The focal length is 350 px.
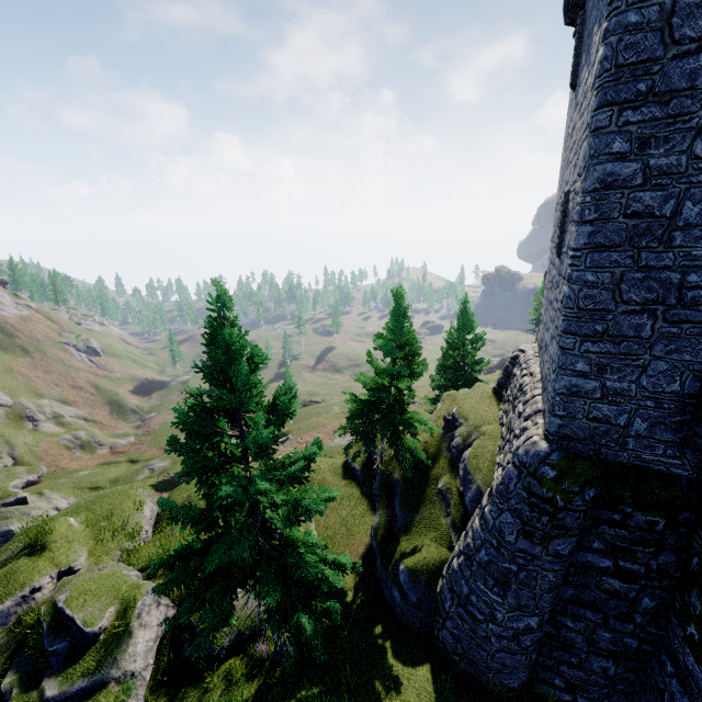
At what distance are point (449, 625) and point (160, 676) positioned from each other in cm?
995

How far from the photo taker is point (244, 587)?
8703mm

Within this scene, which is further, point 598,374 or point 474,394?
point 474,394

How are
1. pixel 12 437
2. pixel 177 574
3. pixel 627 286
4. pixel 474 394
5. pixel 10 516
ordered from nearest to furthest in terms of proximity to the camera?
pixel 627 286 < pixel 177 574 < pixel 474 394 < pixel 10 516 < pixel 12 437

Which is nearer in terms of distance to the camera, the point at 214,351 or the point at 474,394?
the point at 214,351

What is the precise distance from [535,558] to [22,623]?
698 inches

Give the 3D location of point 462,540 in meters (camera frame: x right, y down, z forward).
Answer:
(3.78, 6.42, 11.91)

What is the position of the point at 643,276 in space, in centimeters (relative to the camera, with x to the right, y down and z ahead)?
(656, -166, 787)

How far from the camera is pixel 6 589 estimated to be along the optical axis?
13.0 meters

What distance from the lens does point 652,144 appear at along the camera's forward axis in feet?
23.6

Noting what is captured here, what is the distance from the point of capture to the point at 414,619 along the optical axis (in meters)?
12.6

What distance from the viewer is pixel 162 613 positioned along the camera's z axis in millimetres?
12797

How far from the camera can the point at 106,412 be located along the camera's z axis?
238 ft

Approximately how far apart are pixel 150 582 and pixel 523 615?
41.9 feet

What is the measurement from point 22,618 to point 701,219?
2354 centimetres

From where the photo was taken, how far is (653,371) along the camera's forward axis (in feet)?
27.2

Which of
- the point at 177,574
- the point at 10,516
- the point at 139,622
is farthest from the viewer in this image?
the point at 10,516

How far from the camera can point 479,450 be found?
1467 cm

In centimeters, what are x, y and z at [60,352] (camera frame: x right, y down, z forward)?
(-6494, 37, 7856)

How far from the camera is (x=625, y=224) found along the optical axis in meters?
7.74

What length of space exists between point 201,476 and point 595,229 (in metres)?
11.1

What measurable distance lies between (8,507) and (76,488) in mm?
25194

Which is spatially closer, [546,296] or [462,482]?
[462,482]
